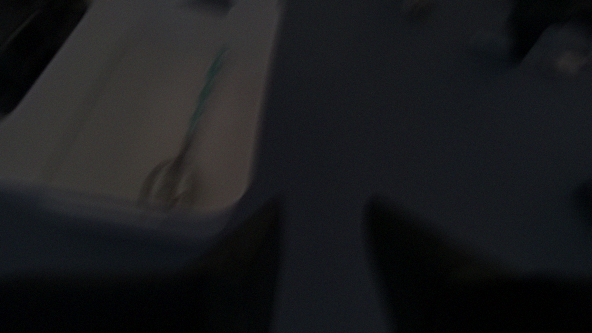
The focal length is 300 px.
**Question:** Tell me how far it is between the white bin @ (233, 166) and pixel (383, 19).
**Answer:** 0.309 metres

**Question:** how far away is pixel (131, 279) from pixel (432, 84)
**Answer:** 0.397 metres

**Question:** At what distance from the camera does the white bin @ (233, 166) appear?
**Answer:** 0.249 metres

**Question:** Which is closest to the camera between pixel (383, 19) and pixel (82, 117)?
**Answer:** pixel (82, 117)

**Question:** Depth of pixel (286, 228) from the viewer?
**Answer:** 0.236 metres

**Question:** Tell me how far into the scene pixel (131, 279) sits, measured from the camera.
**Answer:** 0.036 metres

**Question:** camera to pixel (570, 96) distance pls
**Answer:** 0.427 metres

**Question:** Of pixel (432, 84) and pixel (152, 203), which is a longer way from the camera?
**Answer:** pixel (432, 84)

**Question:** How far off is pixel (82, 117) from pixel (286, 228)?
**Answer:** 0.174 metres

